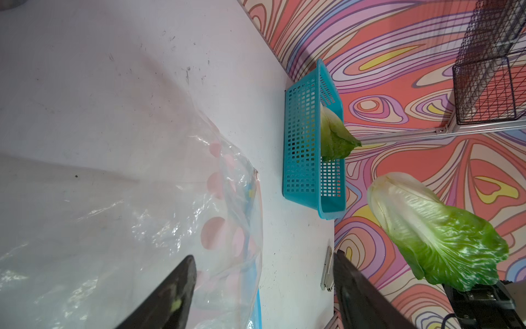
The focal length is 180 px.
> do i go right to grab the teal basket near (313, 178)?
1: Yes 2: No
1
> Approach-axis distance from fingertips to the teal basket near (313, 178), please.
1: 11 in 2: 17 in
1
> Report fingertip-to-green leaf near (452, 247) range.
1: 6 in 2: 3 in 3: 13 in
3
